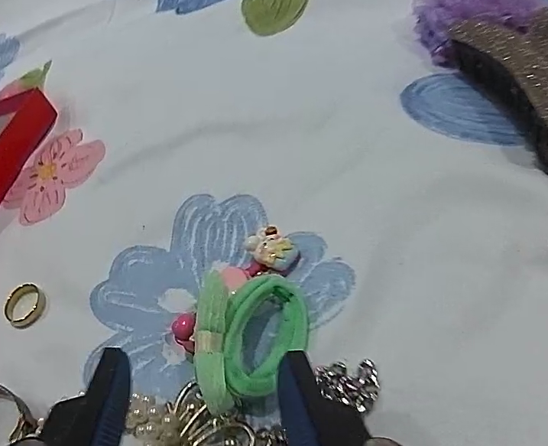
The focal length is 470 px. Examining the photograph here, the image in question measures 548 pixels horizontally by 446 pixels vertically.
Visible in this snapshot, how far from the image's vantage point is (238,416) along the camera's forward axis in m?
0.149

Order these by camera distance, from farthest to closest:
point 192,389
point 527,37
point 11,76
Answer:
point 11,76, point 527,37, point 192,389

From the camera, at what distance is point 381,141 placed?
0.676 feet

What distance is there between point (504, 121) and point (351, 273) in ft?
0.344

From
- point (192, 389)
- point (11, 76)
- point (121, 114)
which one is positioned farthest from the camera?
point (11, 76)

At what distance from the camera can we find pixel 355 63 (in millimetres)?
252

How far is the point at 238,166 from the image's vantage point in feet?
0.733

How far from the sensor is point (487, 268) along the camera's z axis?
0.158 m

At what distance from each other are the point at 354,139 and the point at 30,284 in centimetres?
17.4

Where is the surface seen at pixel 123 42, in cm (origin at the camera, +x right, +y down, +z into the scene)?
(-11.5, -14.4, 34.0)

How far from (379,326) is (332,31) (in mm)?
192

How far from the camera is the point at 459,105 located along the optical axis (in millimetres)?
209

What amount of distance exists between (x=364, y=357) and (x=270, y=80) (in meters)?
0.167

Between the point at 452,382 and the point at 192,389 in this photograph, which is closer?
the point at 452,382

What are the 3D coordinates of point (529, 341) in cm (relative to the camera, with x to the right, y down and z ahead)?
(8.7, 3.8, 13.9)

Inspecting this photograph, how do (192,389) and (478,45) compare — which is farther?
(478,45)

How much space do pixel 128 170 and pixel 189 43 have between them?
11.4 centimetres

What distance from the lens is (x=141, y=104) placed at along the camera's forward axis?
283mm

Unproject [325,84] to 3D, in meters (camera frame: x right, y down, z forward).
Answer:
(0.029, -0.073, 0.244)

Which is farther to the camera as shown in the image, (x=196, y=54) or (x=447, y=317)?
(x=196, y=54)

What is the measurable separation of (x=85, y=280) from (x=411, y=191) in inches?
5.98

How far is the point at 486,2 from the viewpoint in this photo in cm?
21.4

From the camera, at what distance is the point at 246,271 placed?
0.591ft
